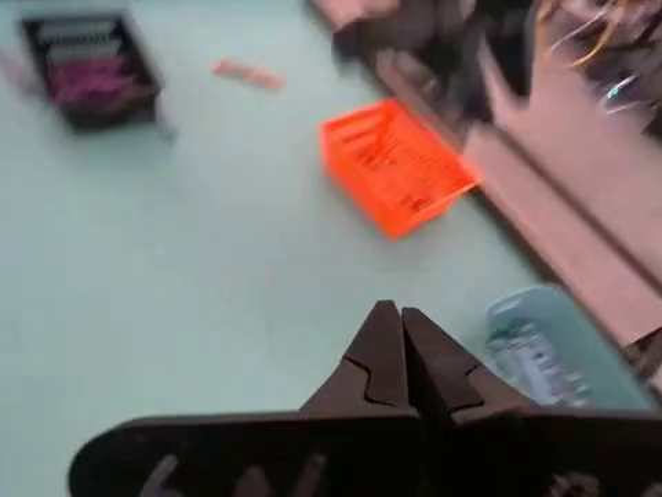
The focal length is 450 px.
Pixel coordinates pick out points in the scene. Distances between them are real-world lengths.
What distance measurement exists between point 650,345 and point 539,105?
196.2 centimetres

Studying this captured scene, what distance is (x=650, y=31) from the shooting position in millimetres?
2107

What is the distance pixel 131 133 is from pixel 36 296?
0.725 ft

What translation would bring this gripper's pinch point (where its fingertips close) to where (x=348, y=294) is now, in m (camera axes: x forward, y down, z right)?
(0.335, 0.027, 0.000)

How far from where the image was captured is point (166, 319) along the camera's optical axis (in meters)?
0.399

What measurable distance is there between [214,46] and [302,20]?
0.177 metres

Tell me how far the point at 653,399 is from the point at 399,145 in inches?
14.55

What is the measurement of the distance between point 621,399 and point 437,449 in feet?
1.254

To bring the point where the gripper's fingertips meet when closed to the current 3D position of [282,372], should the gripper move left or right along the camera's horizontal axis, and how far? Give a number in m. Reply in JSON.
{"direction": "left", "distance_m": 0.059}

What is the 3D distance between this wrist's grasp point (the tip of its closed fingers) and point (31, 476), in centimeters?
32.5

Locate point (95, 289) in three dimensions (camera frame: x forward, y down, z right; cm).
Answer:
(40.6, 3.6, -20.7)

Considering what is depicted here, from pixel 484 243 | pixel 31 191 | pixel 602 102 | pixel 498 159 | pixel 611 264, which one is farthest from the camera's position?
pixel 602 102

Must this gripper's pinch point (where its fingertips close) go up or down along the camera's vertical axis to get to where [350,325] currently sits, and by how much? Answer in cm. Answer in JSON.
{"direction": "down", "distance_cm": 5.3}

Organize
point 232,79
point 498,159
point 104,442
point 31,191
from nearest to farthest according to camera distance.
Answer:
point 104,442
point 31,191
point 232,79
point 498,159

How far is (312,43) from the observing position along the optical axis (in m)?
0.715

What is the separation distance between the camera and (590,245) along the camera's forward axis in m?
1.560

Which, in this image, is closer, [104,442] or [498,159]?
[104,442]

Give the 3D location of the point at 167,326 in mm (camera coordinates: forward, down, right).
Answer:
(394, 68, -140)

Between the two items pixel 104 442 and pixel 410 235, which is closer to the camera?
pixel 104 442

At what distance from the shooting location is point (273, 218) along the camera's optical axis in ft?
1.602

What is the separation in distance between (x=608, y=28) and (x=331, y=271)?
8.579 ft

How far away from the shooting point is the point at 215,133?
55.3cm

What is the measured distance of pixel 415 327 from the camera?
9.0 cm

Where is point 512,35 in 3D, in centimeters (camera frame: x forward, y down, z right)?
(30.2, -14.8, 12.6)

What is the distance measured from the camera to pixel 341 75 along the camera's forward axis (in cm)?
67.9

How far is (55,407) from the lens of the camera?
341 millimetres

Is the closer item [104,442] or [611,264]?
[104,442]
